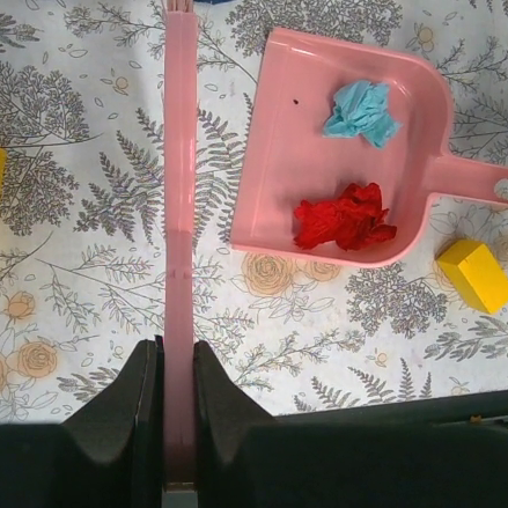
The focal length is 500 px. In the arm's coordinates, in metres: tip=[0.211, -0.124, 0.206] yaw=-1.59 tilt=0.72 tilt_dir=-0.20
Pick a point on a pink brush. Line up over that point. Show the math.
Pink brush: at (178, 172)
Where the gripper would land: (137, 262)
Offset right in the picture ≈ -0.002 m
Offset up in the picture ≈ 0.049 m
Picture right, in the arm's axes = (cos(yaw), sin(yaw)) = (cos(-1.59), sin(-1.59)) = (-0.019, -1.000)
Picture up, in the arm's axes = (-sin(yaw), cos(yaw)) = (1.000, -0.019)
Move = offset right × picture right + offset up × picture up = -0.002 × (-0.019, -1.000) + 0.049 × (1.000, -0.019) = (0.049, 0.001) m
New position = tip + move = (0.211, -0.124) + (0.049, 0.001) = (0.260, -0.123) m
Length of the move = √(0.049² + 0.001²) = 0.049 m
Lined up already (within 0.02 m)? 0.049 ≥ 0.02, so no
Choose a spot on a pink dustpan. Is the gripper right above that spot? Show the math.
Pink dustpan: at (293, 139)
Where the gripper would land: (137, 262)
Offset right in the picture ≈ 0.107 m
Offset up in the picture ≈ 0.083 m
Picture right, in the arm's axes = (cos(yaw), sin(yaw)) = (cos(-1.59), sin(-1.59)) = (-0.019, -1.000)
Picture up, in the arm's axes = (-sin(yaw), cos(yaw)) = (1.000, -0.019)
Move = offset right × picture right + offset up × picture up = 0.107 × (-0.019, -1.000) + 0.083 × (1.000, -0.019) = (0.081, -0.109) m
New position = tip + move = (0.211, -0.124) + (0.081, -0.109) = (0.292, -0.233) m
Length of the move = √(0.081² + (-0.109)²) = 0.136 m
Lined up (within 0.02 m)? 0.136 ≥ 0.02, so no
